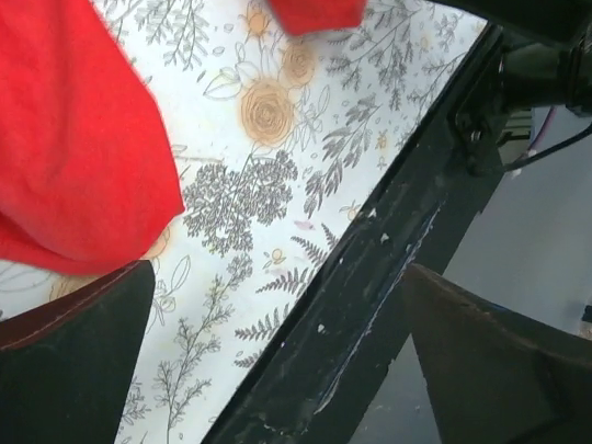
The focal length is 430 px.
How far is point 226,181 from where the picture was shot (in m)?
0.254

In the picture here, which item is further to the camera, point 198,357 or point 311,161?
point 311,161

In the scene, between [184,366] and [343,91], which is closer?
[184,366]

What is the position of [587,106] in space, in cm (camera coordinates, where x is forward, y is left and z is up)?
(36.1, -24.2, 9.6)

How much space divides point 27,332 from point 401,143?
316 millimetres

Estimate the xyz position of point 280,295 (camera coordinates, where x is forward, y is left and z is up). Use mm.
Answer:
(289, 11, -49)

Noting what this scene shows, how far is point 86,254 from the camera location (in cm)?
19.2

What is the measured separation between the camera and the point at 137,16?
21.0 centimetres

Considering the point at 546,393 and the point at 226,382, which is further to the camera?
the point at 226,382

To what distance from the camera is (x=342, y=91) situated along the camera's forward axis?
305 millimetres

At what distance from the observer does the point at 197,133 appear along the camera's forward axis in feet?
0.783

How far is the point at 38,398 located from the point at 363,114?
285 millimetres

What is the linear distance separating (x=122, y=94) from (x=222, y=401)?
0.190m

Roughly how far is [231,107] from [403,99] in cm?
16.3

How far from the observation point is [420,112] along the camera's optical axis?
364mm

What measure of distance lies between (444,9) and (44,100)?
0.338 metres

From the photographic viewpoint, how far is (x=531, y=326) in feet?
0.305

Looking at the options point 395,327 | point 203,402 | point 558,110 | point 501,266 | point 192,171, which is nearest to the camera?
point 192,171

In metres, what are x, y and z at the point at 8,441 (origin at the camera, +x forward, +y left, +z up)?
(0.071, 0.049, -0.037)

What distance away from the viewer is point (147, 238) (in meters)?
0.212

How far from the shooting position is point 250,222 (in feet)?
0.877

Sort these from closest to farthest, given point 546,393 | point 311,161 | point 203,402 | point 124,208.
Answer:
point 546,393 < point 124,208 < point 203,402 < point 311,161

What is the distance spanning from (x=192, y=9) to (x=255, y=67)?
0.159 ft
